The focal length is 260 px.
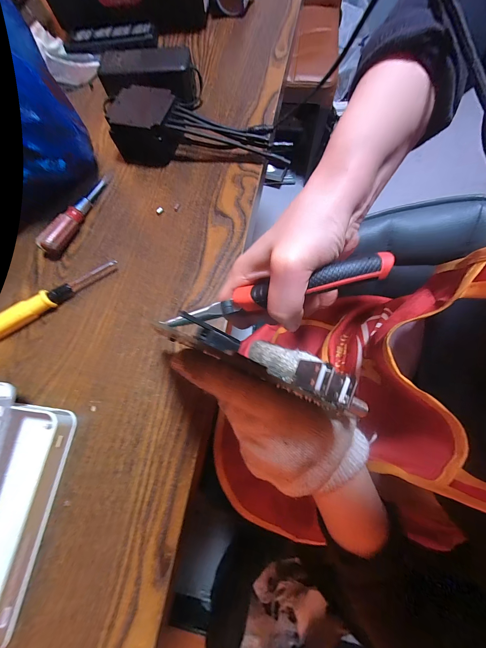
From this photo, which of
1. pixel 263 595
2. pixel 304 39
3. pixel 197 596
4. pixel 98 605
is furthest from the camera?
pixel 304 39

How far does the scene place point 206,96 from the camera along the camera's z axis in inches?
15.45

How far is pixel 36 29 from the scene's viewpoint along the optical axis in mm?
419

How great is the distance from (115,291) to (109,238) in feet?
0.25

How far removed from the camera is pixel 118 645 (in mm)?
193

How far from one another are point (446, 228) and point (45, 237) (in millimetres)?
599

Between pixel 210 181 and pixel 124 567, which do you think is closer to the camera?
pixel 124 567

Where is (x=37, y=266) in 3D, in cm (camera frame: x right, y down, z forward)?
(-25.0, -7.0, 31.1)

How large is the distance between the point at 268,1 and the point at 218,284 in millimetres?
652

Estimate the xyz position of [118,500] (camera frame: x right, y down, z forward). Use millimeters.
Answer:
(-110, 157, 227)

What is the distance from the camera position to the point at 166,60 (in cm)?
35.3

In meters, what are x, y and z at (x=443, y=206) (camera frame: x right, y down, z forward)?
(0.341, -0.200, 0.435)

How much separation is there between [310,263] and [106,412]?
23.7cm

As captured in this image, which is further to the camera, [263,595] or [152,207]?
[263,595]

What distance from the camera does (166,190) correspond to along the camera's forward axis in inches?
13.31

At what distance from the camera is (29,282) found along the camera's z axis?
0.30m

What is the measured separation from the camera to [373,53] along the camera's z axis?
156mm

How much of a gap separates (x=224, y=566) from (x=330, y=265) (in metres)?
0.73

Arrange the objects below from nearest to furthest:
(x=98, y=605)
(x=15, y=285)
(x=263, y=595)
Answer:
(x=98, y=605)
(x=15, y=285)
(x=263, y=595)

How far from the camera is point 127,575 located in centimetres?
20.8

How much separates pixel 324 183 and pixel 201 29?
0.57m

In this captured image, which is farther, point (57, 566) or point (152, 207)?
point (152, 207)

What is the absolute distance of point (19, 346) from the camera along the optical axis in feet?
0.91
